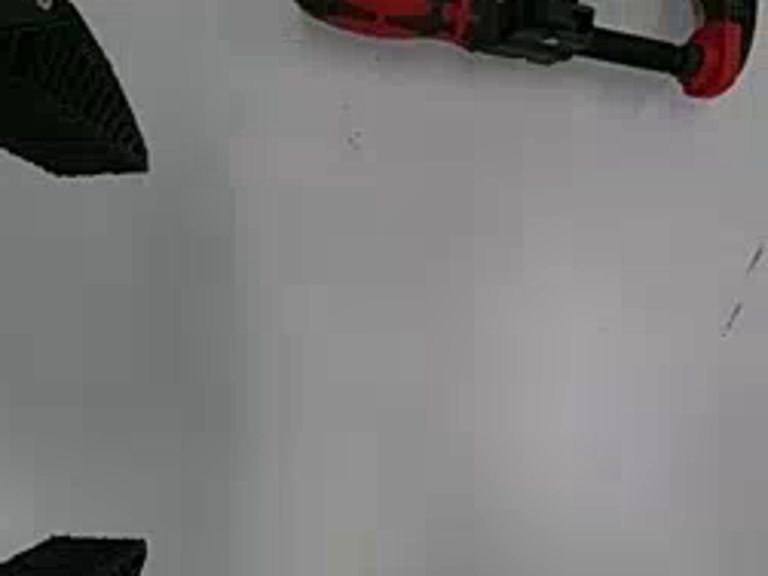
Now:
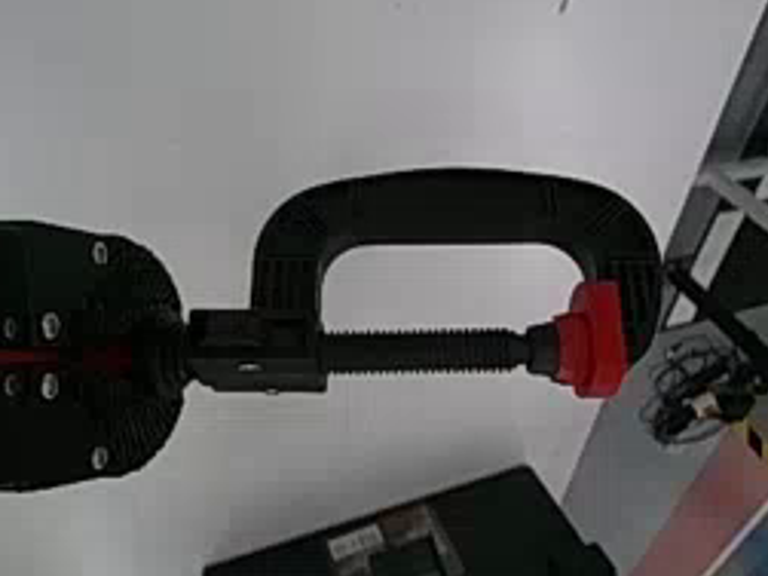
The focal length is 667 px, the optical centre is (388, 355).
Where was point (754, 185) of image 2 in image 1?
out of view
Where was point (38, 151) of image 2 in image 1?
[302, 434]
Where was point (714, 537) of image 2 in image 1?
out of view
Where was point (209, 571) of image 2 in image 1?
out of view
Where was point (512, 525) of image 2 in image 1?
out of view
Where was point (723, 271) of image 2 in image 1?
out of view
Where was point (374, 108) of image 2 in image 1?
[572, 402]
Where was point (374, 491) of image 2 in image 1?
out of view
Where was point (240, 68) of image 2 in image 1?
[475, 371]
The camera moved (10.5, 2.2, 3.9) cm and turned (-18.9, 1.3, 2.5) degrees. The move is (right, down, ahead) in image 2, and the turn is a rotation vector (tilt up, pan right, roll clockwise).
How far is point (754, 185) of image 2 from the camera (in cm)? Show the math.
In image 1: out of view, so can't triangulate
Depth by eye: about 168.9 cm
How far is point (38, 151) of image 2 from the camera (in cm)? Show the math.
In image 1: (302, 434)
Lens distortion: small
Corrected for the turn = (302, 434) rotated by (18.9, -1.3, -2.5) degrees = (284, 216)
Shift in x = 284 - 38 = 246 px
Pixels from centre = 284 - 388 = -104 px
Depth = (focal length * move right - pixels from centre * move ahead) / shift = (667 * 10.5 - (-104) * 3.9) / 246 = (7003.5 - (-405.6)) / 246 = 7409.1 / 246 = 30.1 cm
